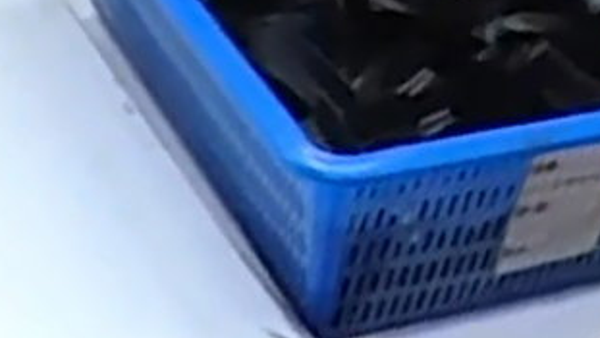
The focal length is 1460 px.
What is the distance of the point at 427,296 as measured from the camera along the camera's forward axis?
831 millimetres

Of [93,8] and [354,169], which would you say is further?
[93,8]

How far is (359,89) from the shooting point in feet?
2.801

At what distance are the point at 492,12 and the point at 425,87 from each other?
13.4 cm

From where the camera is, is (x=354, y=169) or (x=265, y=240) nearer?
(x=354, y=169)

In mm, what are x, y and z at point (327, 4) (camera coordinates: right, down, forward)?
(16, -98, 867)

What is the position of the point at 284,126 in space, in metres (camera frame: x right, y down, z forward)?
(-0.008, -0.022, 0.746)

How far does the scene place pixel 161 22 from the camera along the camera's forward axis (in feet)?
2.906

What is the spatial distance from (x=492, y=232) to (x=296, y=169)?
14.4 centimetres

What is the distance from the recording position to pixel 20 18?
1054 millimetres

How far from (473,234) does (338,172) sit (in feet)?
0.410

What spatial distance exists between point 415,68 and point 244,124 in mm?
145

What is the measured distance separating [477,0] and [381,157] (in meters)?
0.303

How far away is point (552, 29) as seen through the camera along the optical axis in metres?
0.984

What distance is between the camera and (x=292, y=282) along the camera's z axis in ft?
2.669

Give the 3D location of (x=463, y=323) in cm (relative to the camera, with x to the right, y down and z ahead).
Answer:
(9.5, 8.9, 84.9)

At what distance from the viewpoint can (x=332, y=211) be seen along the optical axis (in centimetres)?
74.7

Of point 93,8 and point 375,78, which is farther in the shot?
point 93,8

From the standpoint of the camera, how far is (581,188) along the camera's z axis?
32.39 inches

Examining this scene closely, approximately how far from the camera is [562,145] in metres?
0.773

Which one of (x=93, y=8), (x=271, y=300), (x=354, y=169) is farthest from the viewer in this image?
(x=93, y=8)

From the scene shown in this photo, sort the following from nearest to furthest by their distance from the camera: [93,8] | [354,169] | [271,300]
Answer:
[354,169]
[271,300]
[93,8]

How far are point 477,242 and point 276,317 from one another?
0.121m
